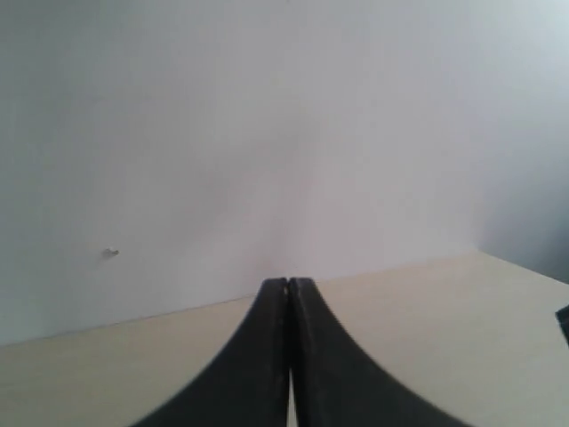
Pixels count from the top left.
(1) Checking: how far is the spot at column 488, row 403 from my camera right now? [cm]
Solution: about 55.9 centimeters
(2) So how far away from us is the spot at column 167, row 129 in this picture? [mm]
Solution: about 674 millimeters
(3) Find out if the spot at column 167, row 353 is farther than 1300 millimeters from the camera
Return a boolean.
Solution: false
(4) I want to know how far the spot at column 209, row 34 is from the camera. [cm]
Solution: about 67.2 centimeters
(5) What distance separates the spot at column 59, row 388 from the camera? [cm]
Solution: about 55.6 centimeters
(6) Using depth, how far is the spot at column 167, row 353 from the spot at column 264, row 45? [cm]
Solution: about 49.9 centimeters
